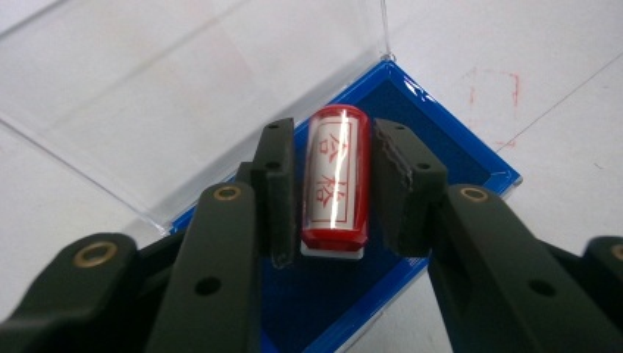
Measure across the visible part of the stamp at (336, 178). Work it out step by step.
True span ≈ 4.9 cm
Edges: (333, 257), (340, 104)
Span in pixels = √((340 - 333)² + (257 - 104)²) = 153 px
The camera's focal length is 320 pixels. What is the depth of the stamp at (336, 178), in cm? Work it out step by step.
Depth = focal length · true span / span in pixels = 320 · 4.9 / 153 = 10.2 cm
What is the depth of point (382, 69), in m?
0.155
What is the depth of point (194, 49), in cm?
18.5
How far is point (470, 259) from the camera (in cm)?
6.1
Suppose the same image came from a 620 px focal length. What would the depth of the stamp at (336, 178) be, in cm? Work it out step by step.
Depth = focal length · true span / span in pixels = 620 · 4.9 / 153 = 19.9 cm
